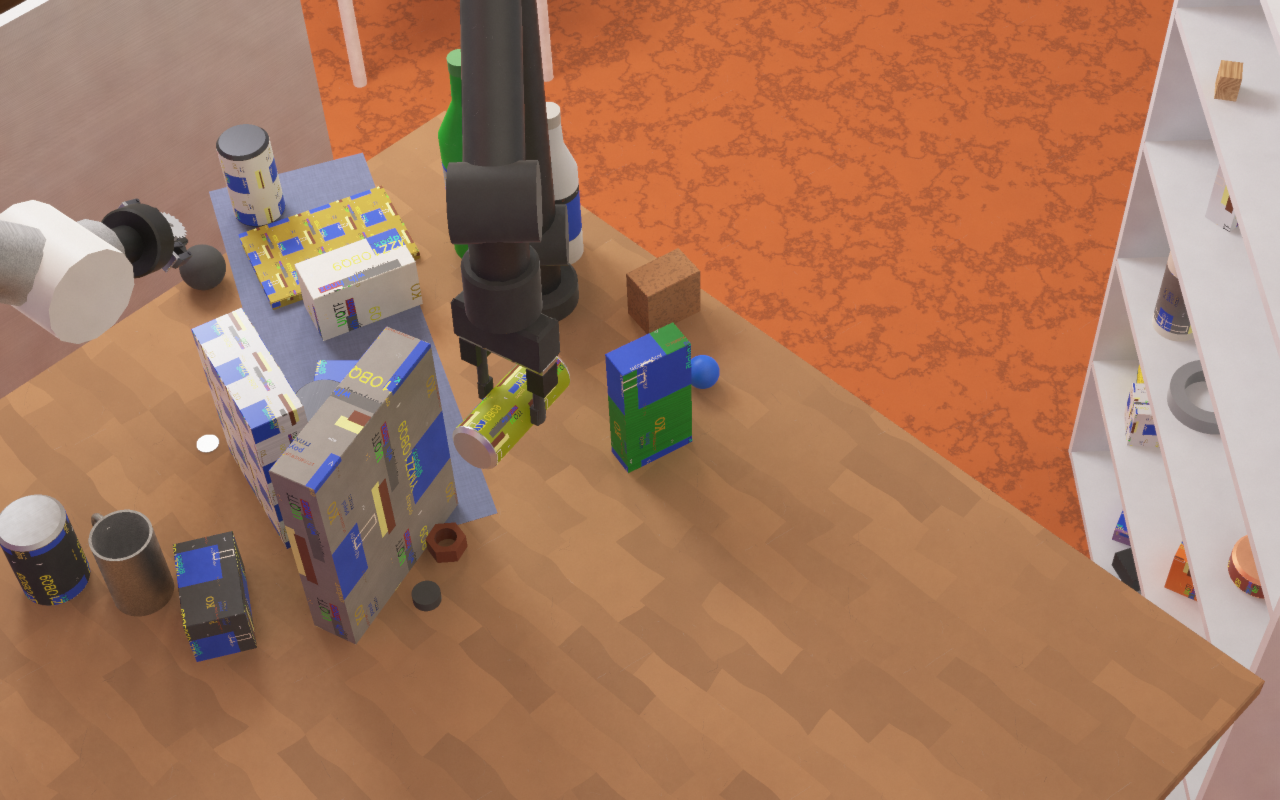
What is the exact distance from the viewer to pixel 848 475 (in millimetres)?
2113

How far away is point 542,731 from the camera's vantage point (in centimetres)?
191.4

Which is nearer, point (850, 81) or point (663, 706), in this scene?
point (663, 706)

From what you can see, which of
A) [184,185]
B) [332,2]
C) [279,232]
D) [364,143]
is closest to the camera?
[279,232]

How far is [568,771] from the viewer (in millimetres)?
1884

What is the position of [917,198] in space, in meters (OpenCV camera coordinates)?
(0.527, -0.383, 3.556)

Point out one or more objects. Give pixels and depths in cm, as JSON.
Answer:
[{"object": "can", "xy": [250, 174], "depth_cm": 232.4}]

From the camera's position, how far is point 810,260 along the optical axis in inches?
136.23

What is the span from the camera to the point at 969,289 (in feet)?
11.16

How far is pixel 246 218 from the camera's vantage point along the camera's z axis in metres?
2.38

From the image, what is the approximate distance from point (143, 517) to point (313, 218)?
553mm

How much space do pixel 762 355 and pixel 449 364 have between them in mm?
374

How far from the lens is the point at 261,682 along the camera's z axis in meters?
1.96

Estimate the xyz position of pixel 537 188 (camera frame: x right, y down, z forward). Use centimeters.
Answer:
(-8.9, -18.4, 163.1)

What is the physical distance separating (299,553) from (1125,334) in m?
1.52

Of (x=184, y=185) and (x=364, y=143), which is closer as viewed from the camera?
(x=184, y=185)

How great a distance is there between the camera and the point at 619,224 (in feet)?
11.60

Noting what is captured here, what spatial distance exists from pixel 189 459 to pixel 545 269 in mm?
469
